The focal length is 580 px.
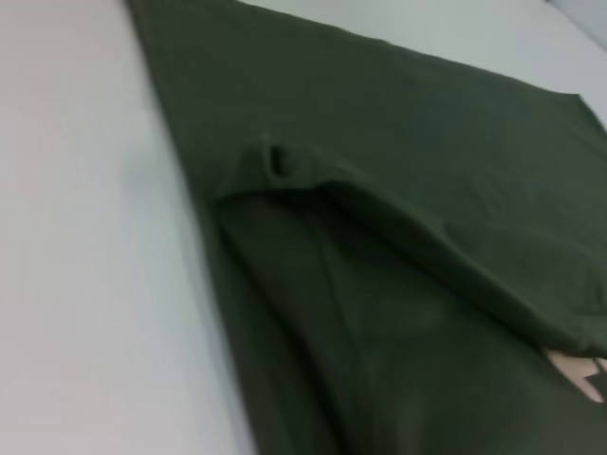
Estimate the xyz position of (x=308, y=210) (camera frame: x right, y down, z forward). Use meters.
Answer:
(0.006, -0.010, 0.287)

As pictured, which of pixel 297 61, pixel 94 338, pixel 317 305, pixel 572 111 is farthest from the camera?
pixel 572 111

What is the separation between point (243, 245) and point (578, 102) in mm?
514

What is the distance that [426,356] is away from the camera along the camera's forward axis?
0.25 m

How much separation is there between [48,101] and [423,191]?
0.21m

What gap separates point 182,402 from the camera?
193 mm

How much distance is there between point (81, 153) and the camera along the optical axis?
256 millimetres

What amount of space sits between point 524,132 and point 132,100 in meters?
0.34

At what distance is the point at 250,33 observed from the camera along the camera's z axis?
0.41m

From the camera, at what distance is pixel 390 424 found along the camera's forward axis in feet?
0.70

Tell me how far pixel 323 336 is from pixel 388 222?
9.3 centimetres

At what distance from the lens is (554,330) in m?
0.30

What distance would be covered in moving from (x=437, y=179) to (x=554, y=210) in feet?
0.34

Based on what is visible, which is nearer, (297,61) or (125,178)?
(125,178)

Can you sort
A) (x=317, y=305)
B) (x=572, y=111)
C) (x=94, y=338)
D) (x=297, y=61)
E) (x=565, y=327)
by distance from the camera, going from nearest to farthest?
(x=94, y=338), (x=317, y=305), (x=565, y=327), (x=297, y=61), (x=572, y=111)

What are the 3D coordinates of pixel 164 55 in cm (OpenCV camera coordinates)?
(-7.7, -10.3, 34.0)

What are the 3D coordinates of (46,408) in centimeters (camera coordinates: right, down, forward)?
(-7.4, 5.3, 17.4)

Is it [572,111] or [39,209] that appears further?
[572,111]

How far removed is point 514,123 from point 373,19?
0.531 ft

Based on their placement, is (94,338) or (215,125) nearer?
(94,338)

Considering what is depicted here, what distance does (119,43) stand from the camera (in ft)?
1.09

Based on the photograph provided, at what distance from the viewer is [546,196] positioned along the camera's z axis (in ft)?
1.41

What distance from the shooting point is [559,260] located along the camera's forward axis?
0.36m
